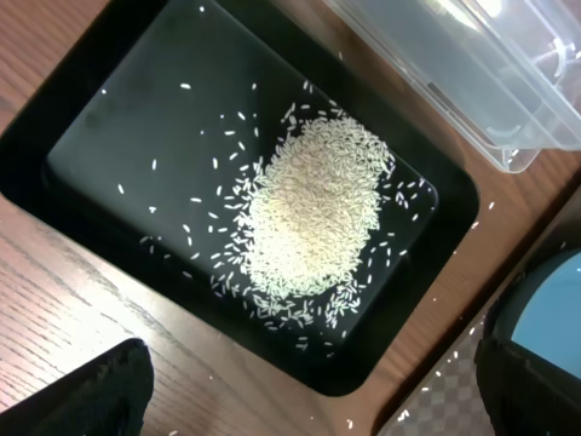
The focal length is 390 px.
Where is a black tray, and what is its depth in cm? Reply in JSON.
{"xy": [110, 116], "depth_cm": 25.9}
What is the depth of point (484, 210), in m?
0.334
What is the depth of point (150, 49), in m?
0.261
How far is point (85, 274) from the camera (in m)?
0.266
